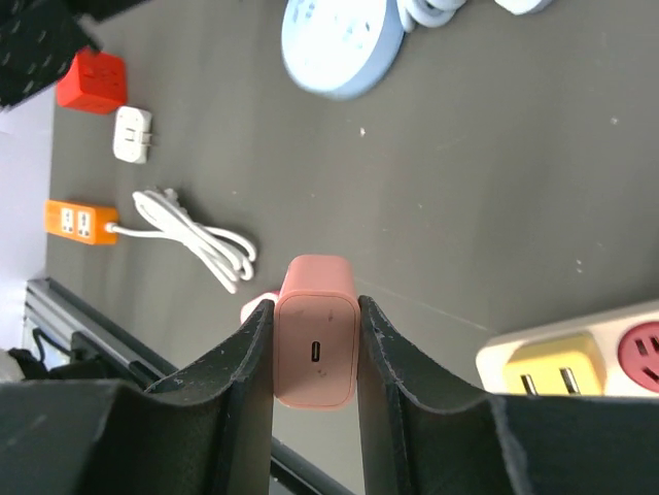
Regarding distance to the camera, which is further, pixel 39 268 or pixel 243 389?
pixel 39 268

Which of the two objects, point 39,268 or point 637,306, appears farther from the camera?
point 39,268

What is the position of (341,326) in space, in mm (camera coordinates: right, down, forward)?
(4, 24, 129)

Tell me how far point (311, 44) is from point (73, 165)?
490mm

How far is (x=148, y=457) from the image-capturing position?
40 millimetres

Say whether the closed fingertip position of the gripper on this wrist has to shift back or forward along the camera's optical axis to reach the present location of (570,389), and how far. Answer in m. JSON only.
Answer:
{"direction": "forward", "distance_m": 0.033}

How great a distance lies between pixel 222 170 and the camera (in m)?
0.422

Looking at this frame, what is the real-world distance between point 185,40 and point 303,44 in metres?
0.203

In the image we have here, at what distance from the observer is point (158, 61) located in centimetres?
47.8

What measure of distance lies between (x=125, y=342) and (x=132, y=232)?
0.164 meters

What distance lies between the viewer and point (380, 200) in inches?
12.57

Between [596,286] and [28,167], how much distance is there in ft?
2.766

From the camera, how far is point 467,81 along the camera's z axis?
27.5cm

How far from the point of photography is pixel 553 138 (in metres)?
0.248

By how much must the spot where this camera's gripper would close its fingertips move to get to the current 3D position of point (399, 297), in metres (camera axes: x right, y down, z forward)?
(0.058, 0.016, 0.165)

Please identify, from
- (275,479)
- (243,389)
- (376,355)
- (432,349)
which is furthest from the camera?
(275,479)

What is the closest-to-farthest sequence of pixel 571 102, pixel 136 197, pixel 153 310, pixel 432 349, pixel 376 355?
pixel 376 355
pixel 571 102
pixel 432 349
pixel 136 197
pixel 153 310

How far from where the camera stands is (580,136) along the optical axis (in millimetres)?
240

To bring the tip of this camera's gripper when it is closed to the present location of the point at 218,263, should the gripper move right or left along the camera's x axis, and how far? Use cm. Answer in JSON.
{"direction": "left", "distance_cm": 10.4}

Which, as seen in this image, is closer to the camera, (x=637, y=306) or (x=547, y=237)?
(x=637, y=306)

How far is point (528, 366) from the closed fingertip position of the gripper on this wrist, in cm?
11.5

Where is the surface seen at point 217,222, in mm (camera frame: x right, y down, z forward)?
(-119, -31, 430)

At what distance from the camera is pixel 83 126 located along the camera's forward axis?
59.1cm

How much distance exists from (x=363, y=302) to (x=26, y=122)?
2.605 ft

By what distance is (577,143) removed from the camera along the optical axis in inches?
9.48

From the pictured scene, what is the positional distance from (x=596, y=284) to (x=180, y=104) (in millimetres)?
436

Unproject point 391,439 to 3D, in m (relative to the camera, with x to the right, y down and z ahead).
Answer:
(0.009, 0.028, 0.060)
